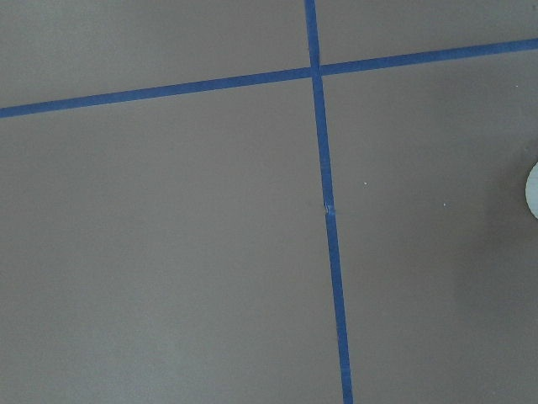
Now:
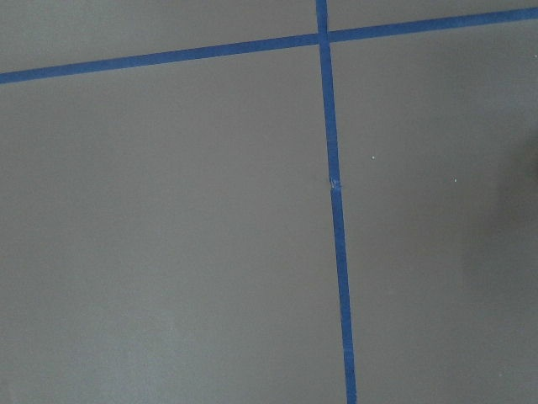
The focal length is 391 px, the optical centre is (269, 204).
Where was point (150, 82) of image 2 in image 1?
[152, 114]
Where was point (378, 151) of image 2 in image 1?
[370, 177]
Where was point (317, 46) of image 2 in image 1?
[310, 79]
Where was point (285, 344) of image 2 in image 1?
[284, 365]
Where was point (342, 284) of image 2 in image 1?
[338, 305]
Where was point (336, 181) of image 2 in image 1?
[330, 206]
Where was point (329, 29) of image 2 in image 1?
[321, 63]
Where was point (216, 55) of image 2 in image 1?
[214, 88]
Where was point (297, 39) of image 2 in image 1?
[291, 73]
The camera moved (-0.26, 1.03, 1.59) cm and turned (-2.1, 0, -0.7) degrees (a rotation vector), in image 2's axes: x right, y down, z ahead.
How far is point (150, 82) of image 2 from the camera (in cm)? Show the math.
Match in image 1: (152, 114)
Lens distortion: small
With the camera's turn undone = (152, 114) rotated by (2.1, 0, 0.7) degrees = (152, 97)
Shift in y = 97 - 82 = 15 px
Pixels from centre = 97 - 204 = -107 px
Depth = (focal length * move down - pixels from centre * move ahead) / shift = (391 * 1.03 - (-107) * 1.59) / 15 = (402.73 - (-170.13)) / 15 = 572.86 / 15 = 38.2 cm
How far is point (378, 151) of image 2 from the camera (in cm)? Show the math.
Match in image 1: (370, 177)
Lens distortion: small
With the camera's turn undone = (370, 177) rotated by (2.1, 0, 0.7) degrees = (371, 164)
Shift in y = 164 - 151 = 13 px
Pixels from centre = 164 - 204 = -40 px
Depth = (focal length * move down - pixels from centre * move ahead) / shift = (391 * 1.03 - (-40) * 1.59) / 13 = (402.73 - (-63.6)) / 13 = 466.33 / 13 = 35.9 cm
